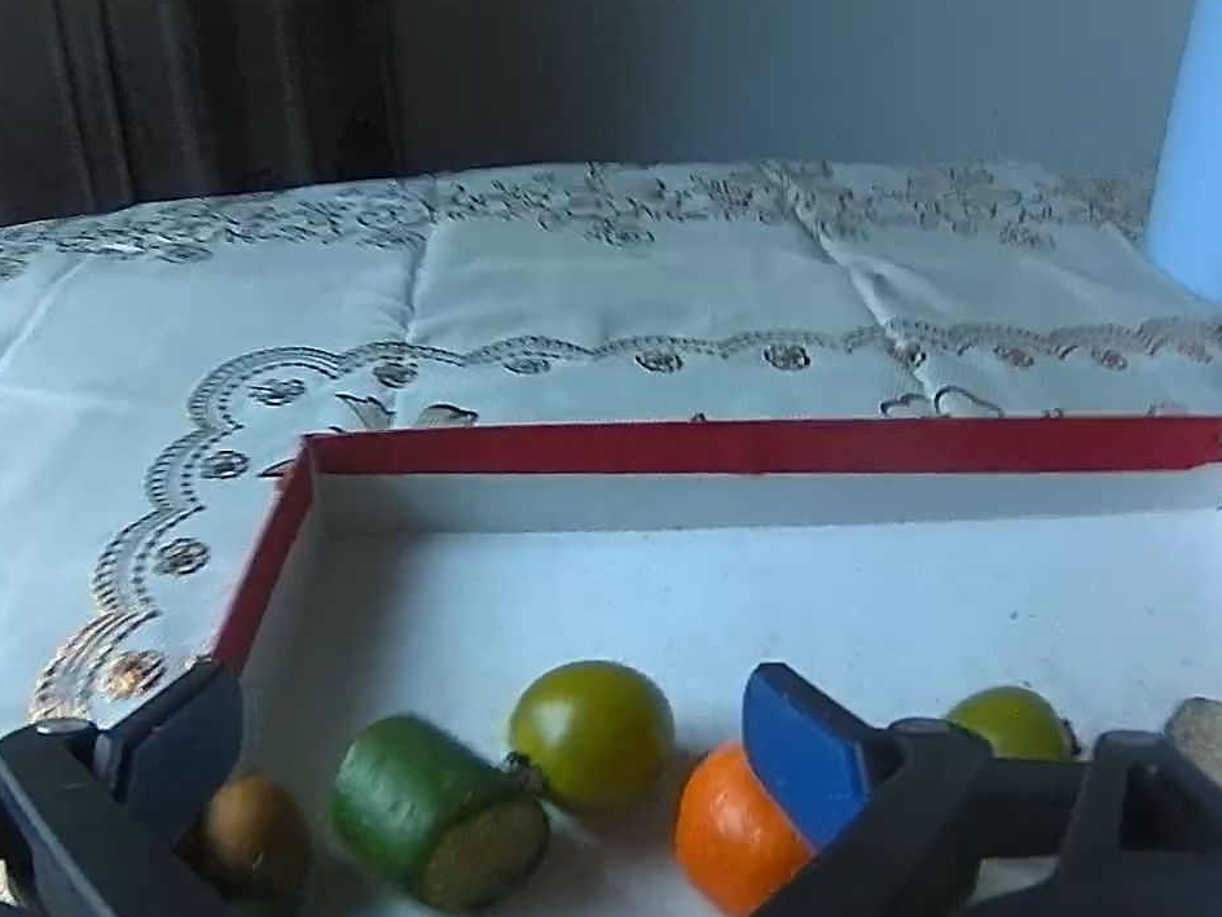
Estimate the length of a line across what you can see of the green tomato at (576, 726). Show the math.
Actual span ≈ 3.5 cm
Opposite edges: (519, 698), (662, 770)
Span in pixels = sqrt((662 - 519)^2 + (770 - 698)^2) = 160 px
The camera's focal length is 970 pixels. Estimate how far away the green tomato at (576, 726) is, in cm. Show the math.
Depth = focal length * actual span / span in pixels = 970 * 3.5 / 160 = 21.2 cm
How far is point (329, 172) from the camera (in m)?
1.28
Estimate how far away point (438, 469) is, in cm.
28.3
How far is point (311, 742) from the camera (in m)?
0.23
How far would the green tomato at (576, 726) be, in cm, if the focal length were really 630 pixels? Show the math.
Depth = focal length * actual span / span in pixels = 630 * 3.5 / 160 = 13.8 cm
